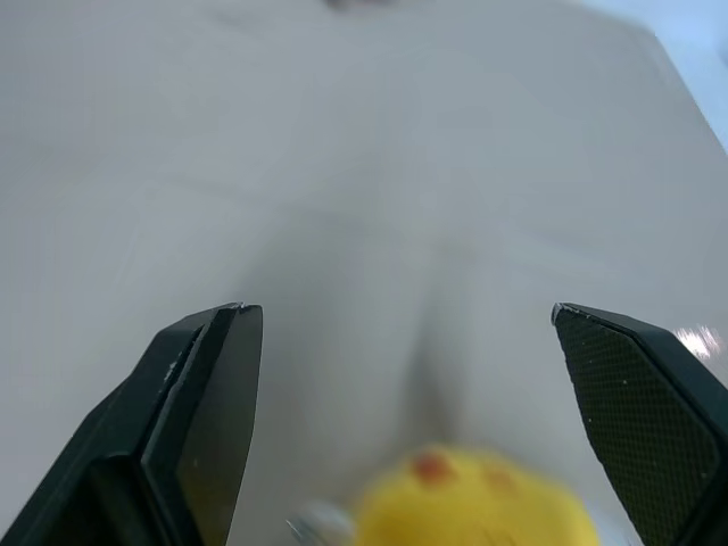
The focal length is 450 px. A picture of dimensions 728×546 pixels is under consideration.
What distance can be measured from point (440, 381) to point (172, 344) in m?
0.15

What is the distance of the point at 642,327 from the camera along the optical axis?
0.08 meters

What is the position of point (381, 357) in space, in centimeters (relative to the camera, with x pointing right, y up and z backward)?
(1.0, -3.8, -20.1)

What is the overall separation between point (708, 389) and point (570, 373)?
3.3 centimetres

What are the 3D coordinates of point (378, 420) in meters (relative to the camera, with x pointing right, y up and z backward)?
(0.008, -0.059, -0.177)

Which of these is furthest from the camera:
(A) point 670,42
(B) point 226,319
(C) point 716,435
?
(A) point 670,42

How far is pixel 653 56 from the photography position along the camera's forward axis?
0.48 metres

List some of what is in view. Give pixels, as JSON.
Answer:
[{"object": "yellow egg-shaped plush toy", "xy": [478, 505]}]

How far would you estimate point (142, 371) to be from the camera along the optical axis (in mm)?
65

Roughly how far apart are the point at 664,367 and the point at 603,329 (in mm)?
15

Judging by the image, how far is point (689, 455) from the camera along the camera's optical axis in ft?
0.20

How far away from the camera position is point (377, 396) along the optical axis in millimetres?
187

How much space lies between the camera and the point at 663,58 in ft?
1.57

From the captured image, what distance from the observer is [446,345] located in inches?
8.37

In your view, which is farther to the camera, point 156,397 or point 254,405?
point 254,405

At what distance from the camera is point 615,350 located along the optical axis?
0.08 m

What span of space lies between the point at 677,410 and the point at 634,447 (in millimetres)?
13
